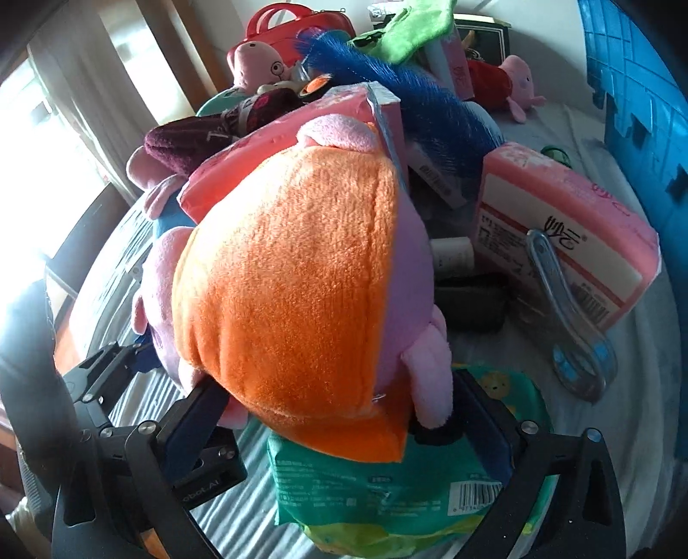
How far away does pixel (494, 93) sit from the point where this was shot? The depth is 27.8 centimeters.
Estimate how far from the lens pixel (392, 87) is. Around 18.4 centimeters.
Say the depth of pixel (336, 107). Maybe 9.2 centimeters.
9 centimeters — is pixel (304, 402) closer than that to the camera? yes
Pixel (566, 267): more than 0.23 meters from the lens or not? no
